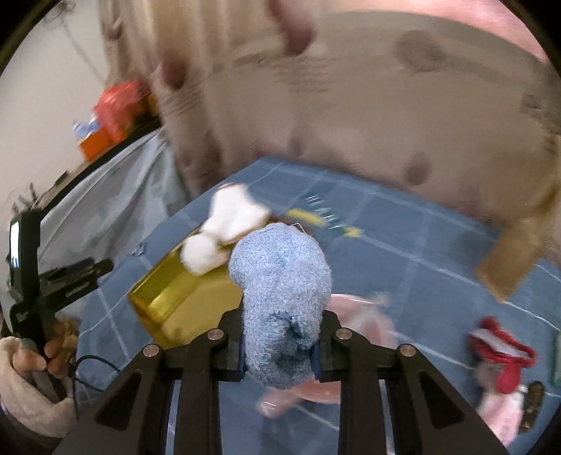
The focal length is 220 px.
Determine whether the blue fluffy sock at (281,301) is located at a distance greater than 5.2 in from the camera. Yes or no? no
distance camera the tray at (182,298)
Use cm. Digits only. 29.6
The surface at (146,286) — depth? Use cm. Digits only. 27.6
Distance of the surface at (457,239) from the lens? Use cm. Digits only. 27.7
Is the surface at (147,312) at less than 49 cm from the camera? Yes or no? yes
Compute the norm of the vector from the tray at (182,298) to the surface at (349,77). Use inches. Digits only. 18.4
